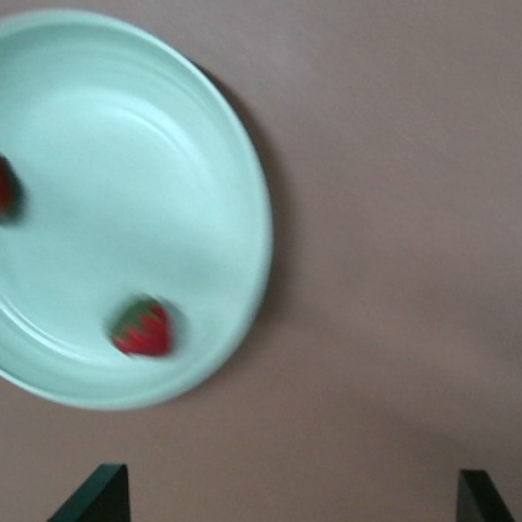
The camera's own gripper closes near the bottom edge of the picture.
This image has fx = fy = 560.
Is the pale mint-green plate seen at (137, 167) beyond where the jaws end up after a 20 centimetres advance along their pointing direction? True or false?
false
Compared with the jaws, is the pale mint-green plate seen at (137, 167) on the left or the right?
left
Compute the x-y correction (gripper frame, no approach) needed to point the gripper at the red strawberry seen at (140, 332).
left 3.4 inches, up 1.1 inches
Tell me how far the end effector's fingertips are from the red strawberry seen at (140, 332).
6.2 inches
